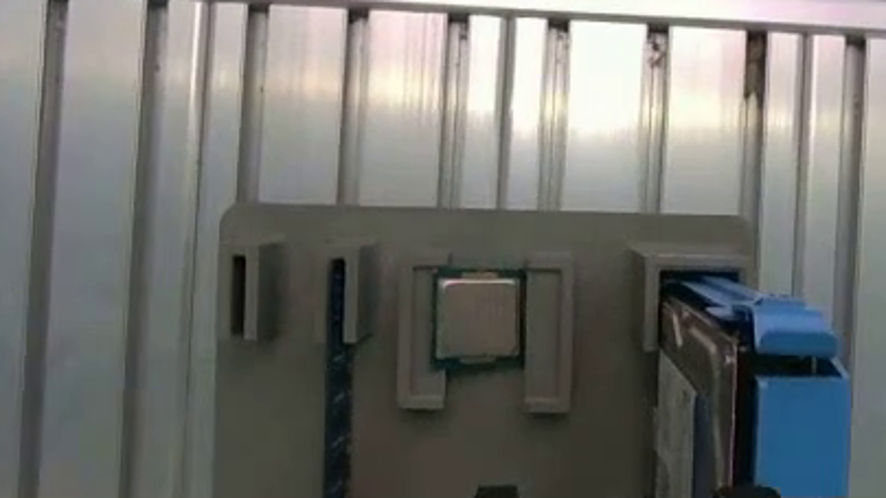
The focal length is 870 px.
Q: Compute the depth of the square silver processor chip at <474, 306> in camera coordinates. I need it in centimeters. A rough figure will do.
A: 33 cm
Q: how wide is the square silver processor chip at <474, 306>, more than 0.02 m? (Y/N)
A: Y
